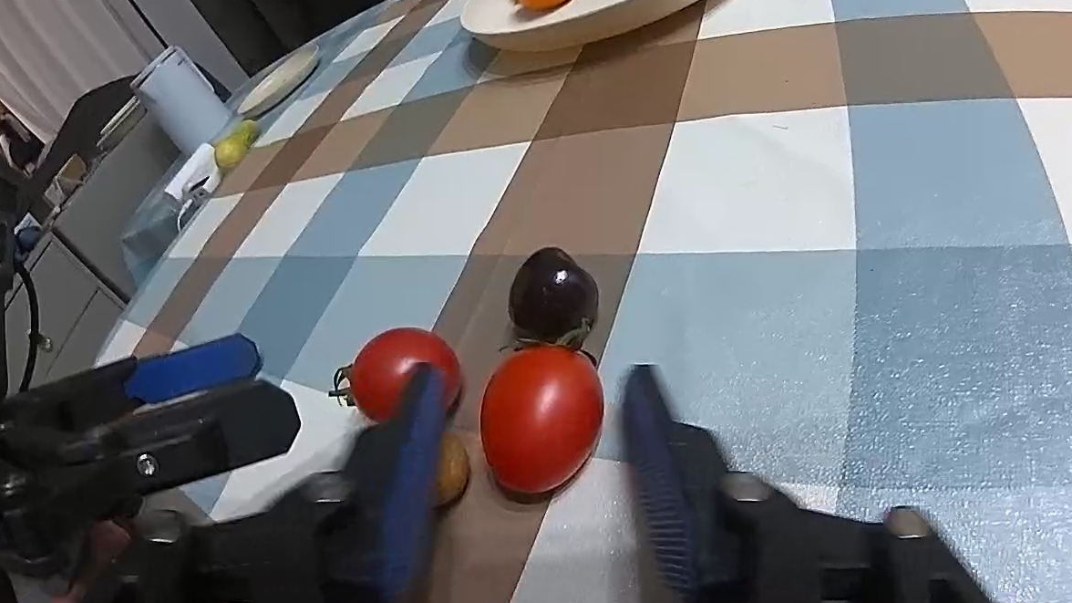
Query: Suppose a calibration error shifted a marker from the dark fruit at pixel 551,296 to the round tomato at pixel 375,378. In which direction is the shift, right or left?
Result: Left
Query: Suppose the smooth red tomato at pixel 541,410 and the round tomato at pixel 375,378 swapped spots. In the image, which side of the round tomato at pixel 375,378 would the smooth red tomato at pixel 541,410 then be on: right or left?
Result: Left
Query: Which way should the plate at pixel 299,65 slide to get closer to the centre of the photo, left or right?
Result: Right
